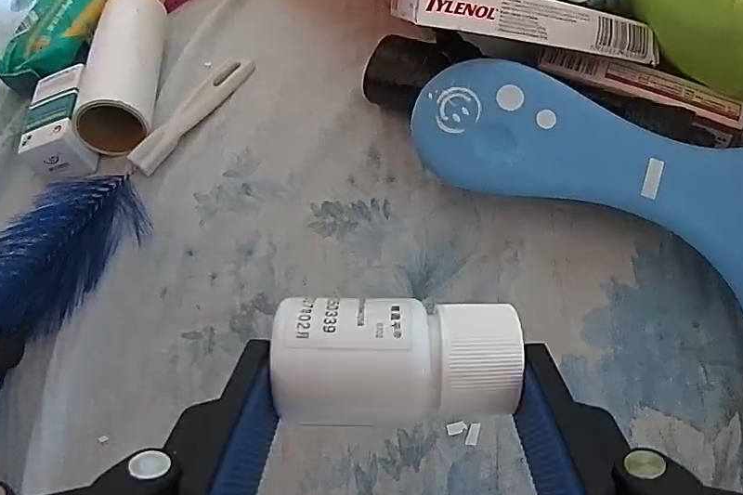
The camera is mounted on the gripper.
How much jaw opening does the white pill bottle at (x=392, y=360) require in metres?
Roughly 0.027 meters.

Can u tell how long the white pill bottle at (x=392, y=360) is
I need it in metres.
I'd guess 0.050 meters.

